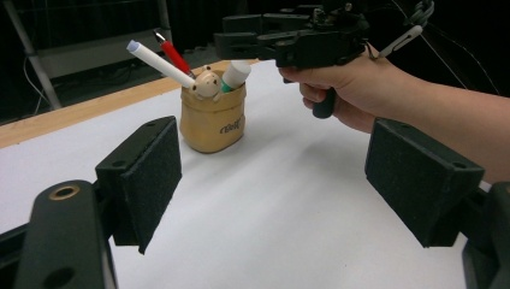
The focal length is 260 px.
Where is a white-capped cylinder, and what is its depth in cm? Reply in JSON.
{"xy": [238, 70], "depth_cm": 28.6}
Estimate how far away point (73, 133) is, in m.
0.353
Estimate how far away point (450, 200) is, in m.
0.074
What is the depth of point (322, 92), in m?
0.280
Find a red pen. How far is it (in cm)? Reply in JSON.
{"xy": [179, 63], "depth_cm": 29.1}
